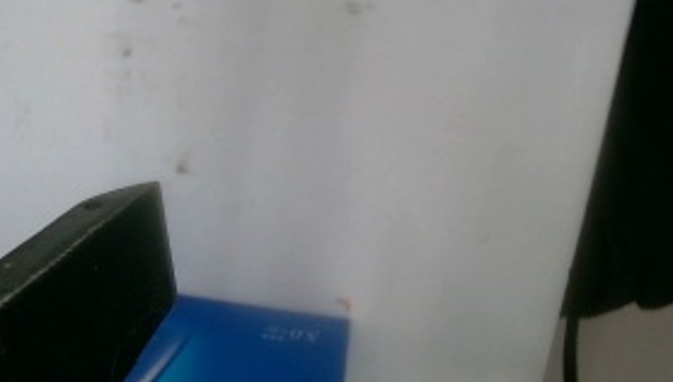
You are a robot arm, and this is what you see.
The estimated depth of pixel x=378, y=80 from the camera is 0.315 meters.
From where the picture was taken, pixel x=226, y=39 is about 0.315 meters away.
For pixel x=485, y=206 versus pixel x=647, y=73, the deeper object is pixel x=647, y=73.
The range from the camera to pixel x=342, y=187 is 0.334 meters.
